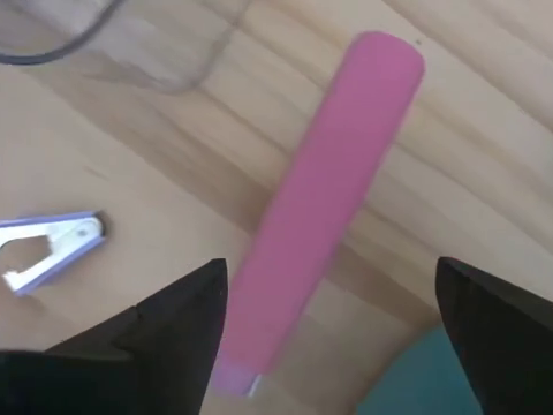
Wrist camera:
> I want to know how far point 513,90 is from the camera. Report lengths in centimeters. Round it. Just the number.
19
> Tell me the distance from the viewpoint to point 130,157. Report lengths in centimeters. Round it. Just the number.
22
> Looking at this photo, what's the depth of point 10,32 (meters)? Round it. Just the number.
0.22
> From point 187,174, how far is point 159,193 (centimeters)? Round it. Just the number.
2
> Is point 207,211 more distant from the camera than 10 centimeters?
Yes
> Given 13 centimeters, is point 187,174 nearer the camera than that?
No
